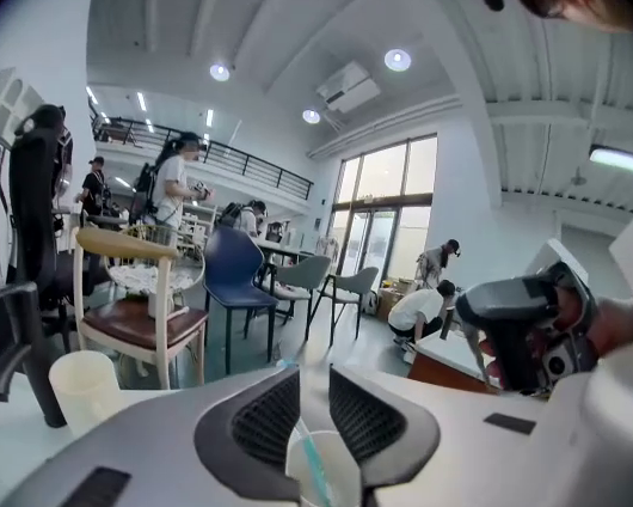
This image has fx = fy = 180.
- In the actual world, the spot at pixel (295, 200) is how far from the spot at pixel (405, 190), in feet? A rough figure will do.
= 12
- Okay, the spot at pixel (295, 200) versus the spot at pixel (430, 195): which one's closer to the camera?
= spot at pixel (430, 195)
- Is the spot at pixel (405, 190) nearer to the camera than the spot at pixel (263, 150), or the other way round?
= spot at pixel (405, 190)
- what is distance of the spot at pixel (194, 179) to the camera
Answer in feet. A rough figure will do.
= 16
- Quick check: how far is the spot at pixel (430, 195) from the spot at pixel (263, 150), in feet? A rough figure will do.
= 18
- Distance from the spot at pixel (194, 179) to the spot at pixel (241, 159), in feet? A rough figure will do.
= 6
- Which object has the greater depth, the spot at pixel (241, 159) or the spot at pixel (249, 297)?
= spot at pixel (241, 159)
